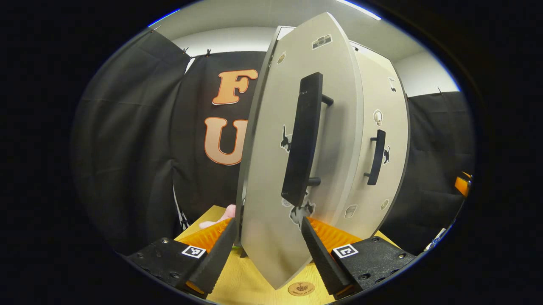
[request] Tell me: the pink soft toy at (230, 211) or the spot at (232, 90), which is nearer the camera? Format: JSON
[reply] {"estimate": "pink soft toy at (230, 211)"}
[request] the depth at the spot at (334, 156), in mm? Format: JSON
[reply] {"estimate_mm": 125}
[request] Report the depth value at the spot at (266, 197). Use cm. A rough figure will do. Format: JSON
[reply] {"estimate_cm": 24}
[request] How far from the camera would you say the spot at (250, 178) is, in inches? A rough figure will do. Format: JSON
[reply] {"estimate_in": 13}
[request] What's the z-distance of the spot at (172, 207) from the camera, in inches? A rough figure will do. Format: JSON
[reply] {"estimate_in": 28}
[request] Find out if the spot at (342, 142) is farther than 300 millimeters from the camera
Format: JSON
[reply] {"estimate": false}
